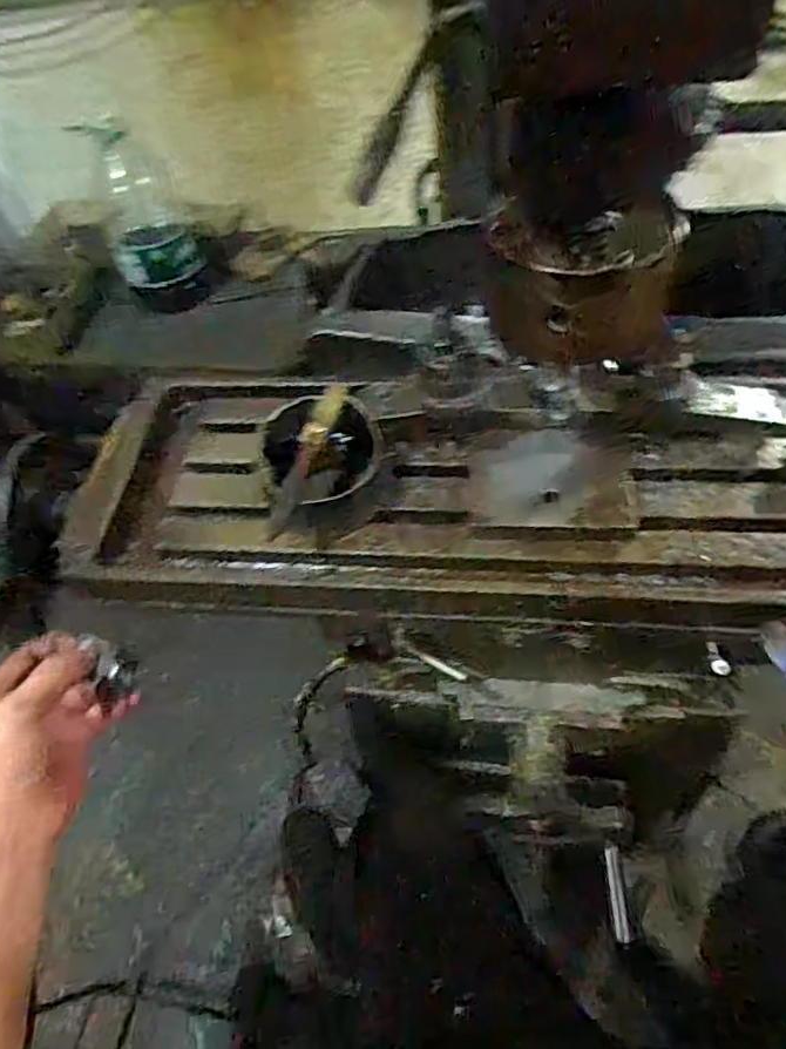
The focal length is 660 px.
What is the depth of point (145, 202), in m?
1.334
